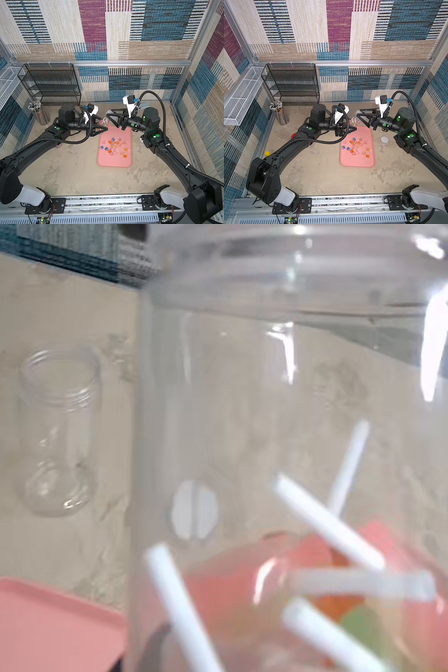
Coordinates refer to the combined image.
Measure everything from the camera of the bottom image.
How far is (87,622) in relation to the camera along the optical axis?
0.431 meters

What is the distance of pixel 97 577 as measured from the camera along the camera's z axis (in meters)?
0.456

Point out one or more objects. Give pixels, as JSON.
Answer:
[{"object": "clear jar", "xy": [345, 371]}]

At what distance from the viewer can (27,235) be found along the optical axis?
0.756 metres

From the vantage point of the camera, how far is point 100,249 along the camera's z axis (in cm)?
73.9

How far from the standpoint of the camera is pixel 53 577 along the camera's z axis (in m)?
0.455

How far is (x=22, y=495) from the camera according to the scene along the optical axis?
1.626 feet

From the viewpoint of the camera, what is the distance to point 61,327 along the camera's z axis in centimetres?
63.5
